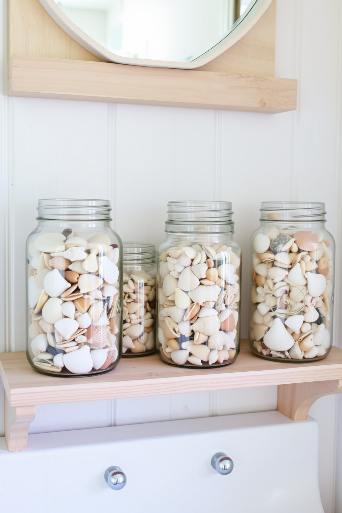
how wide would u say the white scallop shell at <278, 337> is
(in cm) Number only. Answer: 3.7
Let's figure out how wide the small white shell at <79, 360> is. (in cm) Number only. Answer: 2.9
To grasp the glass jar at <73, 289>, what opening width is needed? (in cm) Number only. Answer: 9.9
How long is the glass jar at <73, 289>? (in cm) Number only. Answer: 18.4
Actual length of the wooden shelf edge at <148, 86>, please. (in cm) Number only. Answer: 34.1
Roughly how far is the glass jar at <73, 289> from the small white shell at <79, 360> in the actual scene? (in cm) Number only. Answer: 7.6
